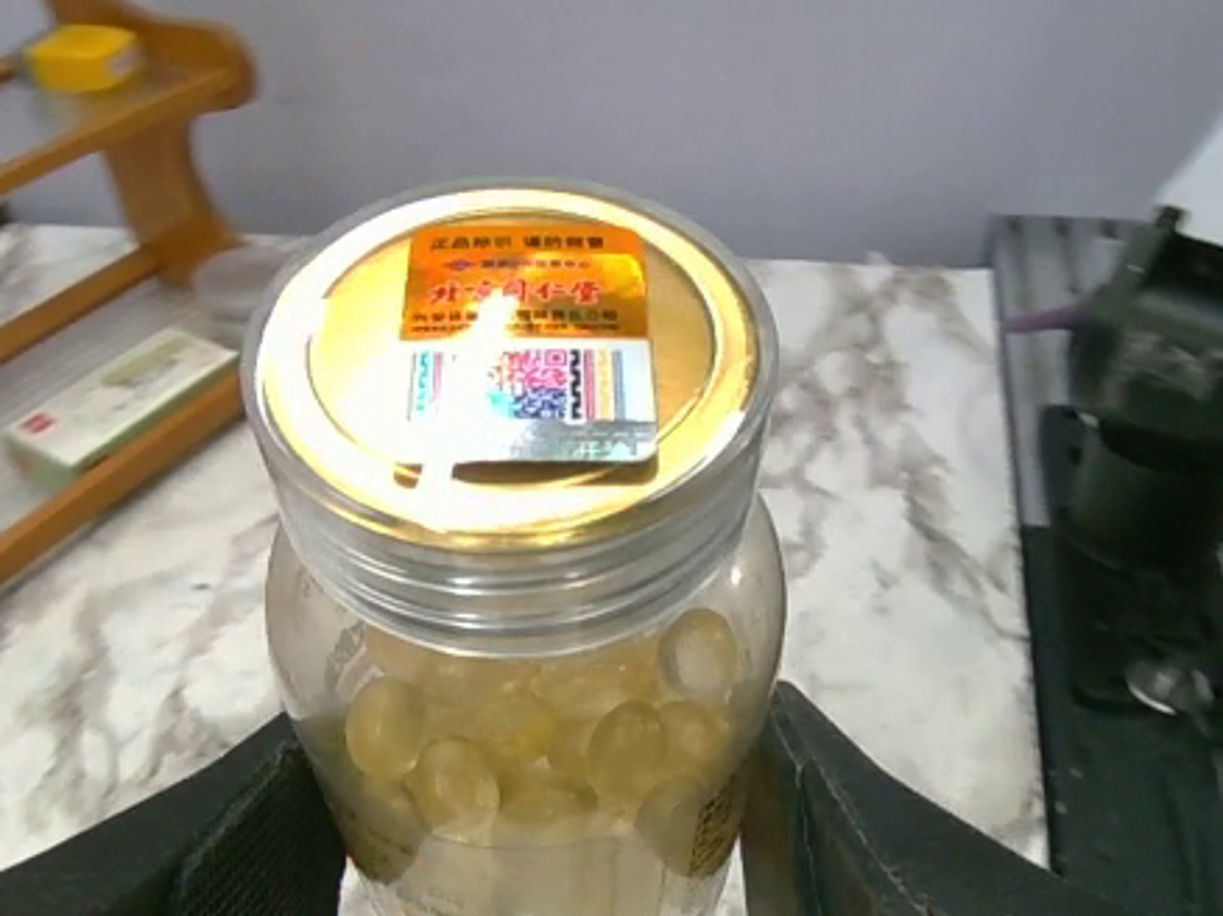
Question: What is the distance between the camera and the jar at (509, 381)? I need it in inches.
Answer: approx. 3 in

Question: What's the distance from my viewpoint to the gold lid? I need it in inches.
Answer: approx. 3 in

